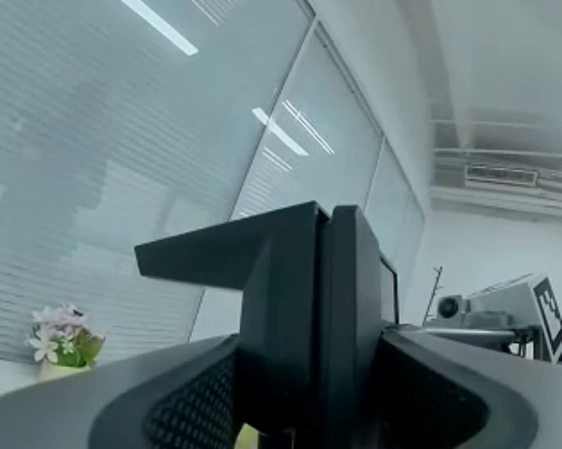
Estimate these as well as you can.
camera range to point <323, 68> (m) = 1.2
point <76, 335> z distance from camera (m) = 0.6
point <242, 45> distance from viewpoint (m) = 0.9
